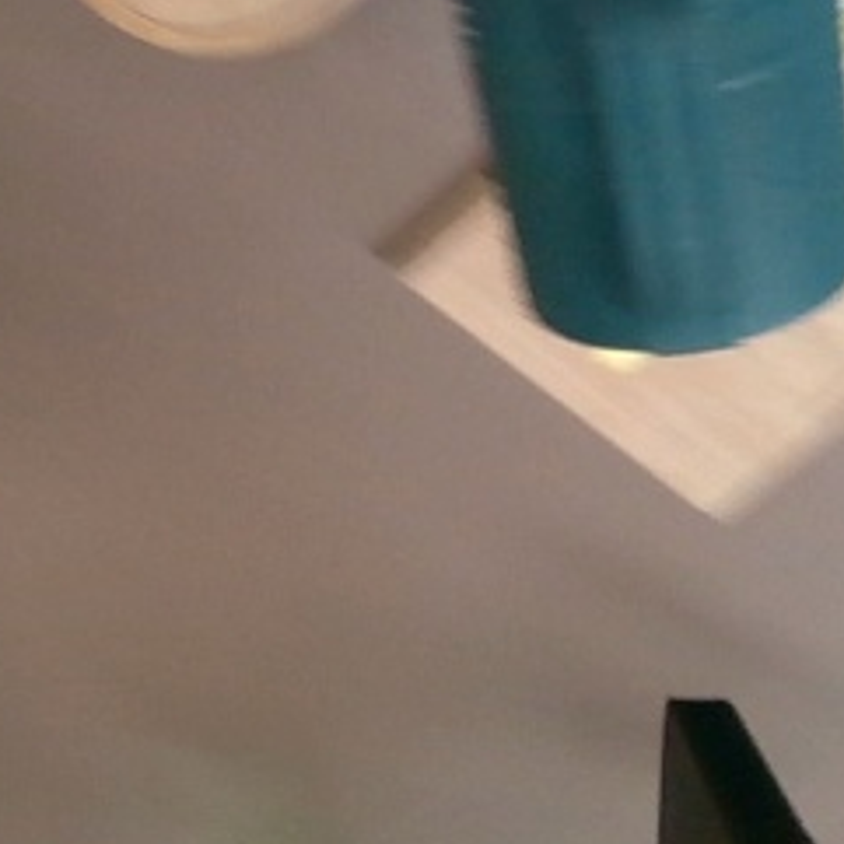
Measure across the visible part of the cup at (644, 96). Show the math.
Physical span ≈ 6.7 cm
Edge pixels: (492, 133), (839, 51)
Apparent span = sqrt((839 - 492)^2 + (133 - 51)^2) = 357 px
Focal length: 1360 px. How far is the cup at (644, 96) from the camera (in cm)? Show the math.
Distance = focal length * physical span / apparent span = 1360 * 6.7 / 357 = 25.5 cm
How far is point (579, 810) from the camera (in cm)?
103.1
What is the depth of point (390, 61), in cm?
55.4
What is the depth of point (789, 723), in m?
1.072
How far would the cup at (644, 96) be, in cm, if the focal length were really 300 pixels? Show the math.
Distance = focal length * physical span / apparent span = 300 * 6.7 / 357 = 5.6 cm
